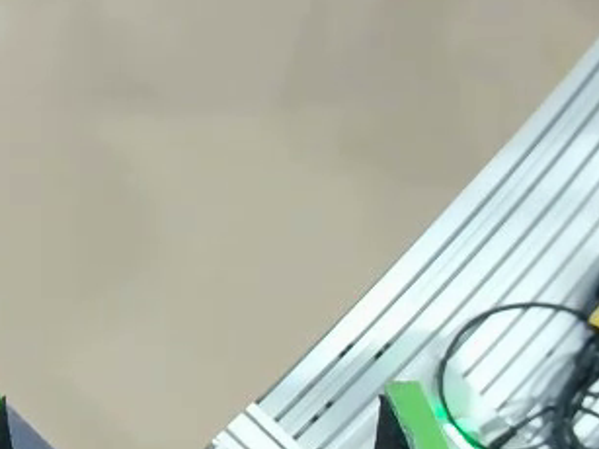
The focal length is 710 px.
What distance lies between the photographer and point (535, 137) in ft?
2.559

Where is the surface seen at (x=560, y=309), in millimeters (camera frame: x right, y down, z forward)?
(304, 96, 780)

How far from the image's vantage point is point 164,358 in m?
0.624

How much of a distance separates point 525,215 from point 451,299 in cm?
12.7

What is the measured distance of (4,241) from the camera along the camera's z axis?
0.615m

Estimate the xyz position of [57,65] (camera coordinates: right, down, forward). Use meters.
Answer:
(-0.220, -0.148, 0.615)

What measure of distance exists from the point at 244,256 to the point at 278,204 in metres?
0.055

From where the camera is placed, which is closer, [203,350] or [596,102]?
[203,350]

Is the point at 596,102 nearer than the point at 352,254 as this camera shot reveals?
No

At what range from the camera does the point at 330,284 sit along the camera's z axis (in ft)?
2.068

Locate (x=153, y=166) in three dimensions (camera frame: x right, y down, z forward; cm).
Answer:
(-13.0, -5.1, 62.1)

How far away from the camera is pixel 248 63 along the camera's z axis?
0.624m

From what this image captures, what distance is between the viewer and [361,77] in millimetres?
629

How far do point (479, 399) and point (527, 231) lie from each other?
196 mm

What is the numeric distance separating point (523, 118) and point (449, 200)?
10.6 cm

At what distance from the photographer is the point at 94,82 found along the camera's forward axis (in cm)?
61.7

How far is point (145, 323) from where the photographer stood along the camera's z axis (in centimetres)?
62.3

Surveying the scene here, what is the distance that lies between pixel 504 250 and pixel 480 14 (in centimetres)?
27.3

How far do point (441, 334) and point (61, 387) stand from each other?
41.1 centimetres

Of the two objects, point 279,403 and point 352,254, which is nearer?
point 352,254

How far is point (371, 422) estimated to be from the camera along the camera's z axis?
0.774 meters
